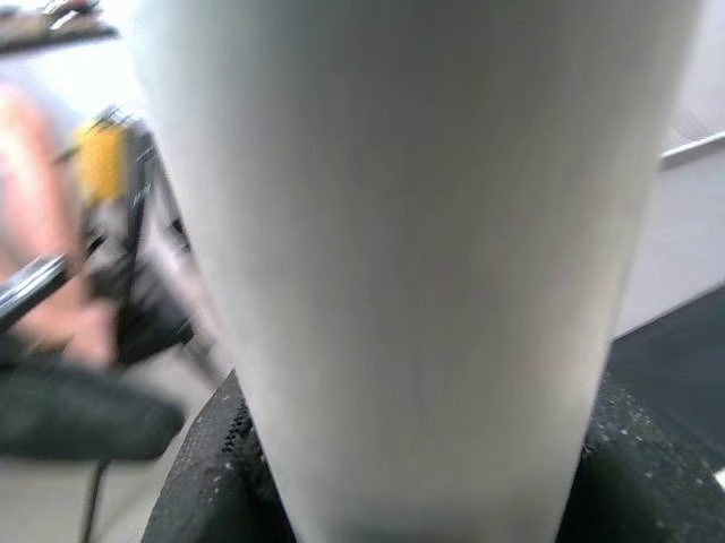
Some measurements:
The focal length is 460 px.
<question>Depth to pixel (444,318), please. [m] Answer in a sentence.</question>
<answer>From the viewpoint of this photo, pixel (444,318) is 0.048 m away.</answer>
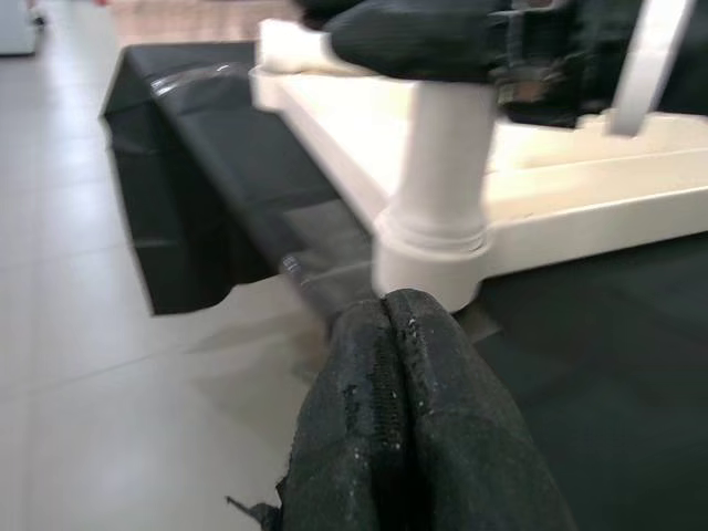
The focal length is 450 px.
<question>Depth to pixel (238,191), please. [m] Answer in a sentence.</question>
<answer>From the viewpoint of this photo, pixel (238,191) is 0.275 m away.</answer>
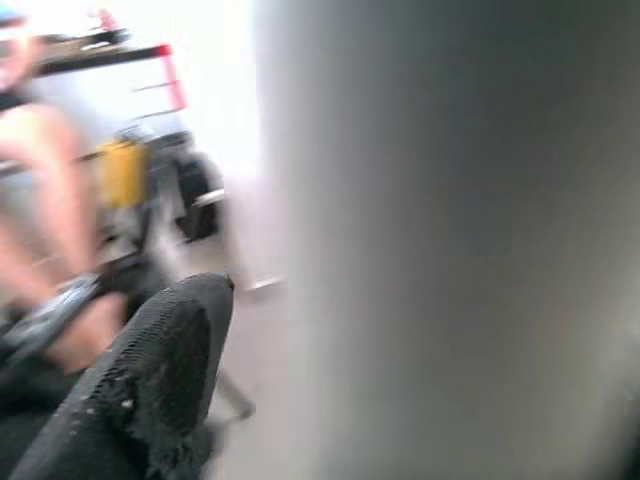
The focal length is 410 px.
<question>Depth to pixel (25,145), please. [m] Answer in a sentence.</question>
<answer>From the viewpoint of this photo, pixel (25,145) is 0.864 m away.</answer>
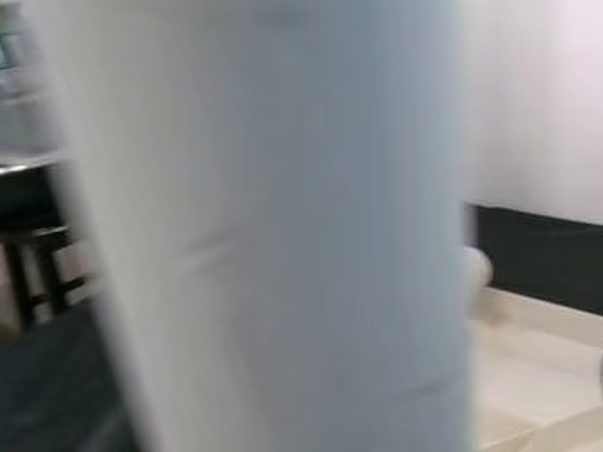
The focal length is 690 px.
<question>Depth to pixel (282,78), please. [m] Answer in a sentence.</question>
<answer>From the viewpoint of this photo, pixel (282,78) is 0.056 m away.</answer>
